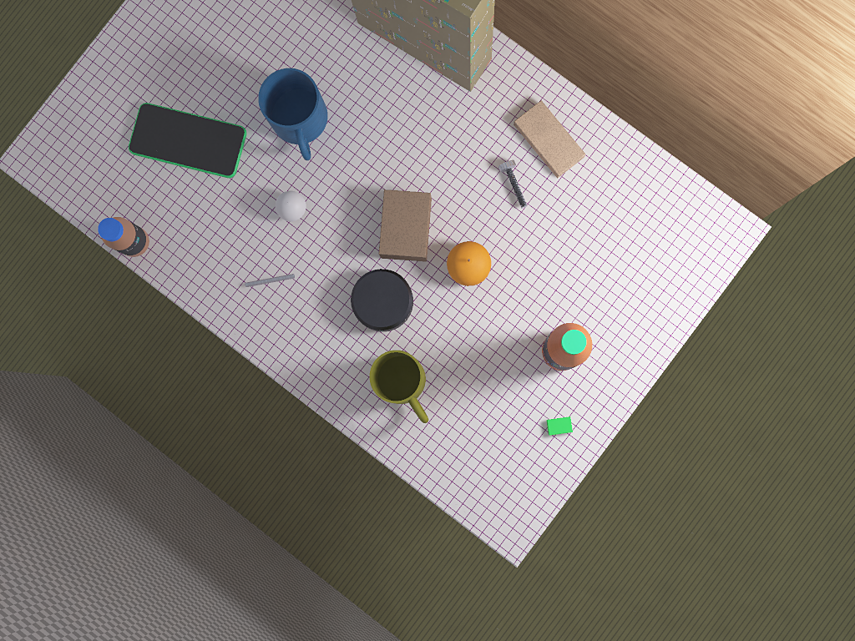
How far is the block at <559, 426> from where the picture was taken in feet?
4.9ft.

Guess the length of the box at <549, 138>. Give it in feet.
0.3ft.

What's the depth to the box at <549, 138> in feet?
4.9ft.

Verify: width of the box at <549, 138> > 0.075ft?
Yes.

